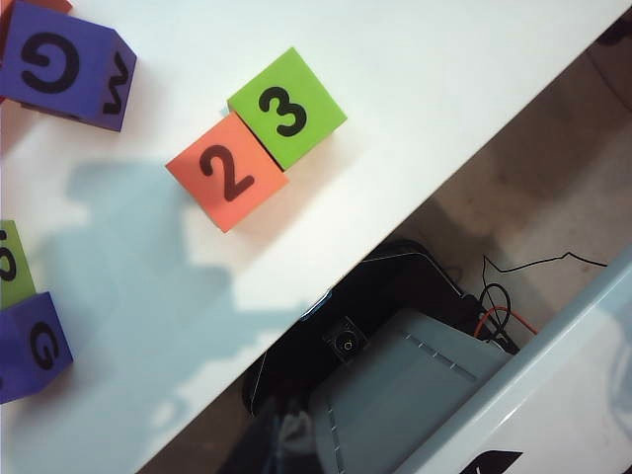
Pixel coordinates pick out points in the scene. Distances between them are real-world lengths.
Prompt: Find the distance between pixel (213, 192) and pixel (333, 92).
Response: about 11.7 cm

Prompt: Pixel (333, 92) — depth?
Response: about 31.3 cm

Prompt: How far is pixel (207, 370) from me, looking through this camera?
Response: about 31.8 cm

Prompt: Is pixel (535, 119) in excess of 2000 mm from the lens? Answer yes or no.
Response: no

